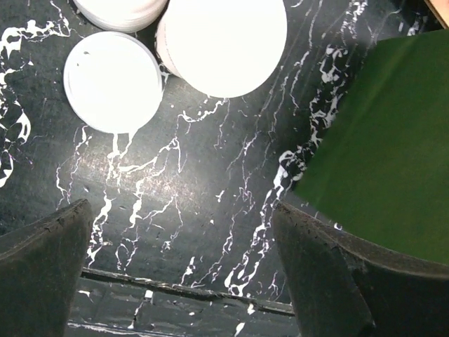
**Which side of the fingers is the green-faced brown paper bag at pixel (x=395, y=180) on, and how far over in m? Format: JSON Count left as positive.**
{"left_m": -0.189}

**What is the forward (approach-axis) distance from the jaw tips to the green-faced brown paper bag in m? Format: JSON**
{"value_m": 0.083}

